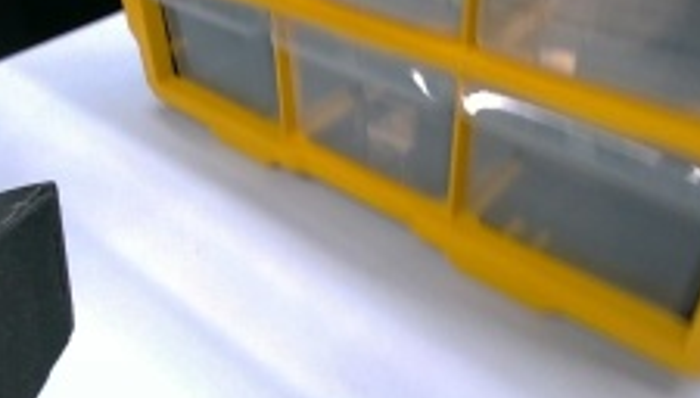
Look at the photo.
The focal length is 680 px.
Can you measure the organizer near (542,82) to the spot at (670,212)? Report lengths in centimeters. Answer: 7.1 centimeters
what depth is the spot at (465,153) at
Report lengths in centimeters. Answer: 32.3 centimeters
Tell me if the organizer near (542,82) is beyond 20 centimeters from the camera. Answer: yes
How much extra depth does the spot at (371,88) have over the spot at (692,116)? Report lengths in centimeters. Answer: 11.6 centimeters
